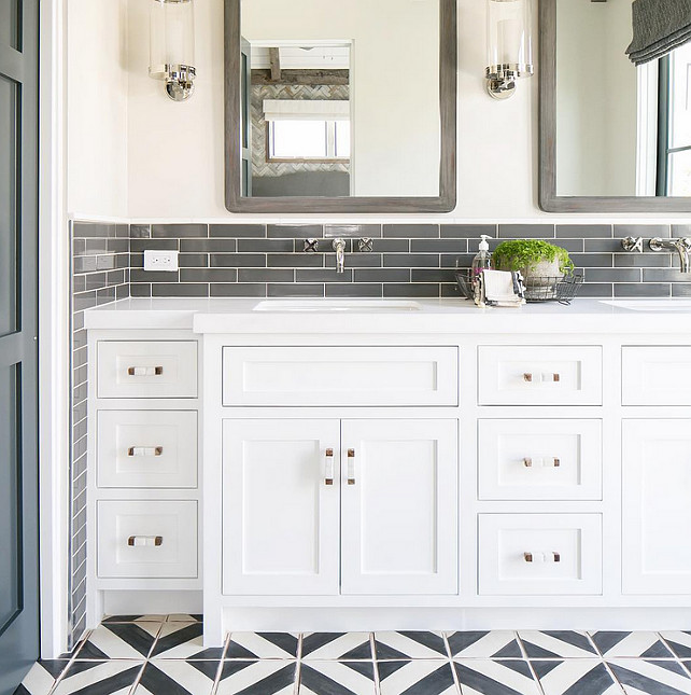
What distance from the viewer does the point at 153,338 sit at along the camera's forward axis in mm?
2344

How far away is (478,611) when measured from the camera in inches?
92.0

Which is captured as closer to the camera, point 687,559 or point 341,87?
point 687,559

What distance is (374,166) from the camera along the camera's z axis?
2773mm

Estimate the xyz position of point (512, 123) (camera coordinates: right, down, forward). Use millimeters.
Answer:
(580, -776, 2811)

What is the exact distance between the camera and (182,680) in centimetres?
208

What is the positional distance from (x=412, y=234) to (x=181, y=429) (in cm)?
106

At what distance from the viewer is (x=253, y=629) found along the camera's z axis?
2.34 m

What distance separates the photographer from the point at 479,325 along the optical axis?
220cm

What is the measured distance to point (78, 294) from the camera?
2250 mm

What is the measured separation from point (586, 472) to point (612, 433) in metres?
0.13

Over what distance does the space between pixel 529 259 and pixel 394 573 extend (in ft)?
3.47

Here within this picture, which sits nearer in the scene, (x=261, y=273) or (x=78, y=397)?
(x=78, y=397)

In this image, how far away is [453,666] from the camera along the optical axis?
2137mm

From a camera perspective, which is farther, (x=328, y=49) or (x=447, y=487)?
(x=328, y=49)

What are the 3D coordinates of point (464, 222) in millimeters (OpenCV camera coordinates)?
(414, -434, 2818)

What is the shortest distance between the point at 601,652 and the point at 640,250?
1.35m

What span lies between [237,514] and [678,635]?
130 cm

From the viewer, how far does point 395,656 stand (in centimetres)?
219

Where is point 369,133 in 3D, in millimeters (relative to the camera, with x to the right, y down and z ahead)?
(82, -729, 2758)

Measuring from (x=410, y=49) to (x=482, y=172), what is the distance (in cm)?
49
